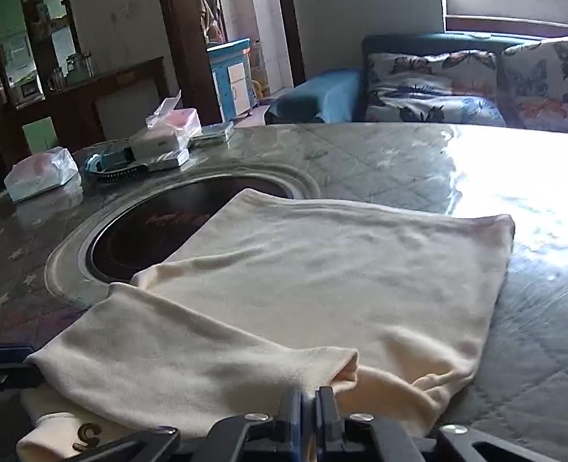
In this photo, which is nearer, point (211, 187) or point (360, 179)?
point (360, 179)

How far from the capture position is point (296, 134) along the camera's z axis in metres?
0.68

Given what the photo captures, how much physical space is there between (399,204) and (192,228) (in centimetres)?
21.5

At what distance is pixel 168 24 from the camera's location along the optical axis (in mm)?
2442

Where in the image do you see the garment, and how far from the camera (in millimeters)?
(341,275), 318 millimeters

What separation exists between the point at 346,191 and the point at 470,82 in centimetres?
160.7

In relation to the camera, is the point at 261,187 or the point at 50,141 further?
the point at 50,141

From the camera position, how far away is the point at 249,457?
0.285 ft

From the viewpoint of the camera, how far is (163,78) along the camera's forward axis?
2.64m

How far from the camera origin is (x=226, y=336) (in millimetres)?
252

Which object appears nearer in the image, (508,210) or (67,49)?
(508,210)

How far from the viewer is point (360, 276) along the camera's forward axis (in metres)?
0.31

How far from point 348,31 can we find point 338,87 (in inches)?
24.57

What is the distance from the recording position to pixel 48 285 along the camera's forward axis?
400 mm

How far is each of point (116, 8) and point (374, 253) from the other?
9.602ft

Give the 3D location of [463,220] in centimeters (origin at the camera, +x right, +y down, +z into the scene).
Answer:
(15.6, -1.3, 35.2)

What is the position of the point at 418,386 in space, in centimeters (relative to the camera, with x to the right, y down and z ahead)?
(6.8, 7.8, 20.0)

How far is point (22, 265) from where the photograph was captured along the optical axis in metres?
0.46
